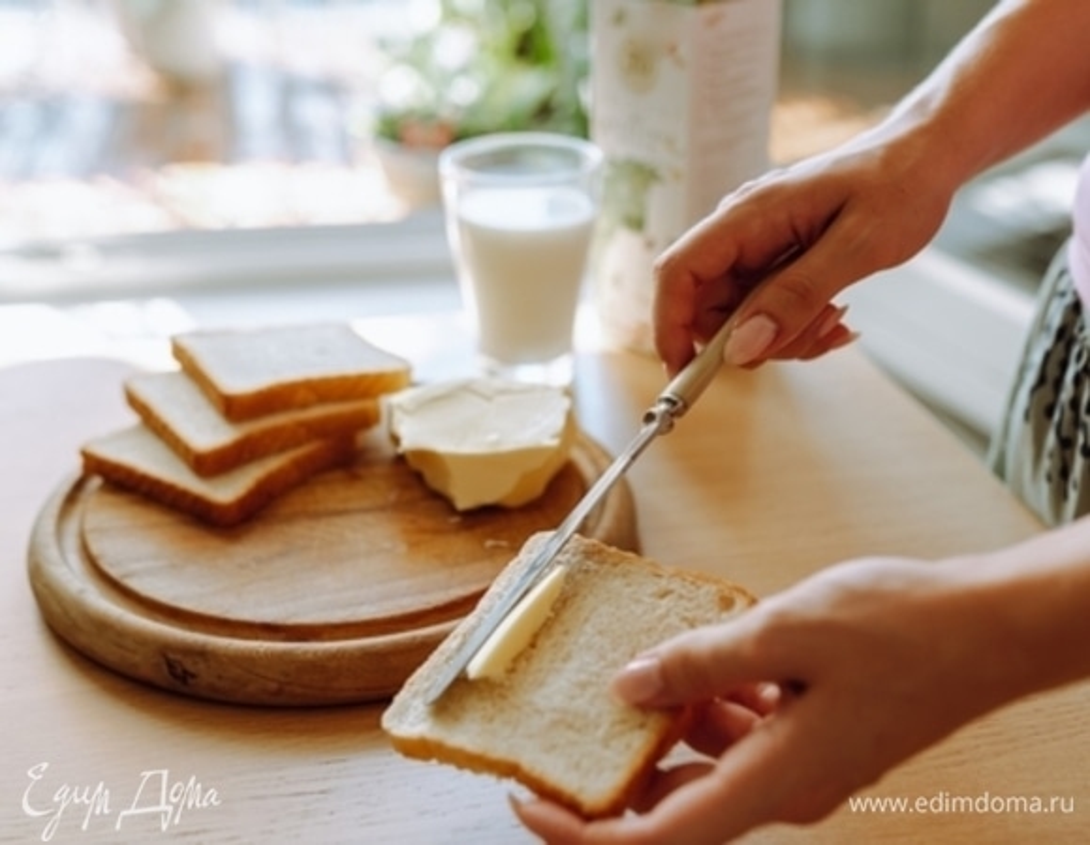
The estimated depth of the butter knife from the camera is 779 millimetres.
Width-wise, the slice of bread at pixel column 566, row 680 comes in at 113 millimetres.
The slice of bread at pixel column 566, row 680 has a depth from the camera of 739 millimetres.
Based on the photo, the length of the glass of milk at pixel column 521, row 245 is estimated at 117 millimetres.
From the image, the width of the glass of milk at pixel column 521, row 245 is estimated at 65 millimetres.
